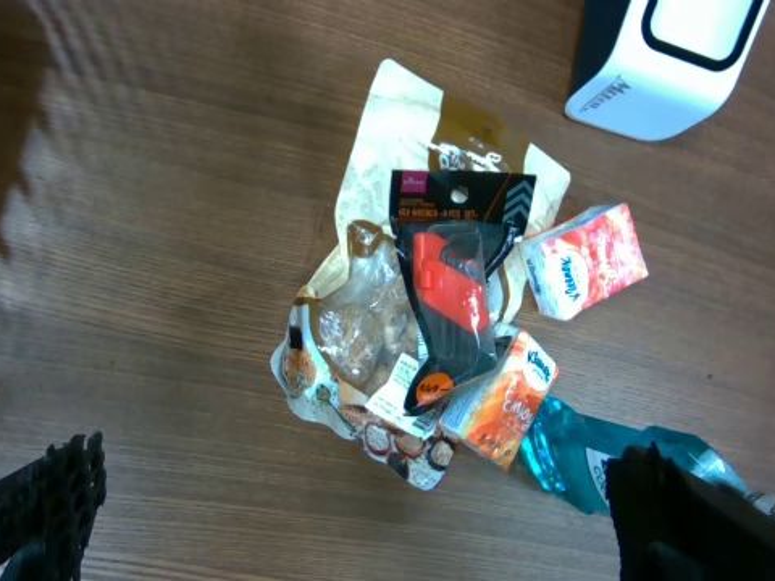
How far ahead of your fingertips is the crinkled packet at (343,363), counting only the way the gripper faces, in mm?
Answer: About 172mm
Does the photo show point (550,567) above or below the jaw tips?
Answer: Below
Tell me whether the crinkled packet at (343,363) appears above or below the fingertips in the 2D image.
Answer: Above
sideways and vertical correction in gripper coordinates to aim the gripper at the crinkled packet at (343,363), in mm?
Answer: 5mm left; 91mm down
